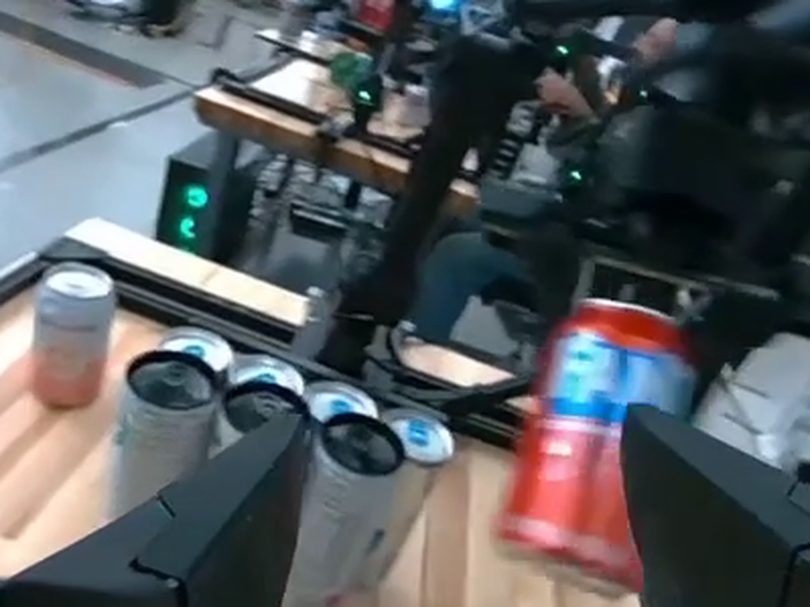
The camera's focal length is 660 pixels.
Lateral shift needed to align the end effector with the white can at pixel (258, 398)? Report lengths in metres.
left: 0.089 m
Forward distance along the gripper's axis, fingertips to the white can at pixel (258, 398)? Report lengths in metres.
about 0.261 m
